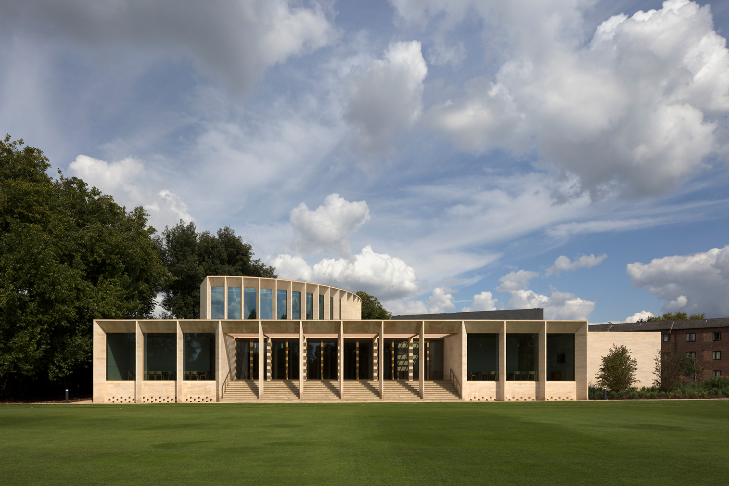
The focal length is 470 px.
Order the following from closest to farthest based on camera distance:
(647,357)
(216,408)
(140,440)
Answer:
(140,440) < (216,408) < (647,357)

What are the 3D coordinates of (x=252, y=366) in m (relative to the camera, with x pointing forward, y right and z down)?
(39.22, -9.44, 10.43)

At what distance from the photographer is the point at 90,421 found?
19047 mm

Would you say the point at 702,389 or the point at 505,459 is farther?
the point at 702,389

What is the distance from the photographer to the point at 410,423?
58.3ft

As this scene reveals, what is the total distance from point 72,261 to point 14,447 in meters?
25.2

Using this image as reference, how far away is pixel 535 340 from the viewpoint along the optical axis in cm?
3469

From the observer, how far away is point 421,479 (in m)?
9.18

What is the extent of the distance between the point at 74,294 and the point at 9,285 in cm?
365

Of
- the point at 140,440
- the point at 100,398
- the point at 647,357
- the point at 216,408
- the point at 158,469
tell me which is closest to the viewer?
the point at 158,469

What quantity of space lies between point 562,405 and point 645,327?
4644 cm

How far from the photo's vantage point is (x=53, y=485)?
8570mm

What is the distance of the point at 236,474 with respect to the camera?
30.8ft

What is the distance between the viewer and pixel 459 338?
3450 cm

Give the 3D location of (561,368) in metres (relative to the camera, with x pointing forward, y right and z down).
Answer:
(34.47, 14.56, 9.28)

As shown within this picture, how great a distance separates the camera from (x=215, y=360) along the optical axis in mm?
33469

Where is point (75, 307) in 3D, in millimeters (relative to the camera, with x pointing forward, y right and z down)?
(33000, -20453, 4585)

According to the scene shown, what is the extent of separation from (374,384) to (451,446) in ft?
78.1

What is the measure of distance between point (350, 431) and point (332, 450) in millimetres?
3543

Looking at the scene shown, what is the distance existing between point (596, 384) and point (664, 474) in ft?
106

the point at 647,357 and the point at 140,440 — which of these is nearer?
the point at 140,440

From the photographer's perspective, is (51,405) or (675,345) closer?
(51,405)

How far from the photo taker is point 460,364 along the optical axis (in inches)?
1339
